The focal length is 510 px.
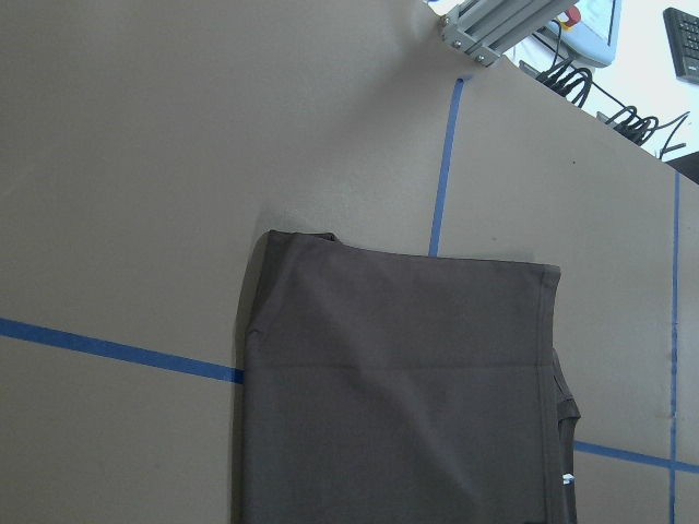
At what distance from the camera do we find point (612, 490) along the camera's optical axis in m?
0.56

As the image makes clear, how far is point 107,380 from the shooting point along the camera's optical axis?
1.086 feet

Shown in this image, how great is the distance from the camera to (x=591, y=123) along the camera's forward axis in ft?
2.11

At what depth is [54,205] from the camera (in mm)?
333

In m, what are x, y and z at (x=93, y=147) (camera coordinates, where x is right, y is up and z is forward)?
(-0.177, 0.081, 0.350)

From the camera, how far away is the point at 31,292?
31.8 centimetres

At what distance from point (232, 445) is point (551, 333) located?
35.3 cm

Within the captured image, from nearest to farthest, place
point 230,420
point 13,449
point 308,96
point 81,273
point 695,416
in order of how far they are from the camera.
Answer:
point 13,449
point 81,273
point 230,420
point 308,96
point 695,416

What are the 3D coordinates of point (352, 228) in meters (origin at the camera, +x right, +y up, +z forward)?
(0.002, 0.032, 0.444)

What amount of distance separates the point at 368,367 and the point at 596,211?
0.38 metres

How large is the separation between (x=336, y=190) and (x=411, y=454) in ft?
0.77

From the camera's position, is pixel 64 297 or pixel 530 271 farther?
pixel 530 271

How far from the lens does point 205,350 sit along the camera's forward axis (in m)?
0.36

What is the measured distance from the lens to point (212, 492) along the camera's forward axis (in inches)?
13.84

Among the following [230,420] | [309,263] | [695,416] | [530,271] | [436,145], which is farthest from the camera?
[695,416]

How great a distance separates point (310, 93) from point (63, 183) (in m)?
0.21

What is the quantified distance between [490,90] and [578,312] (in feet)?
0.88

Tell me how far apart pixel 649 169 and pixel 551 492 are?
0.46m

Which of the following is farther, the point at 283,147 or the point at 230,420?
the point at 283,147

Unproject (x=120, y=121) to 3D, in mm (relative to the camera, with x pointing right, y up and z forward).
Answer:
(-163, 102, 362)

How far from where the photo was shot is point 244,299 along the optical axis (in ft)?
1.26

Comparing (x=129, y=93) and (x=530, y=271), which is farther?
(x=530, y=271)

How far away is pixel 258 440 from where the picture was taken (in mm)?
371
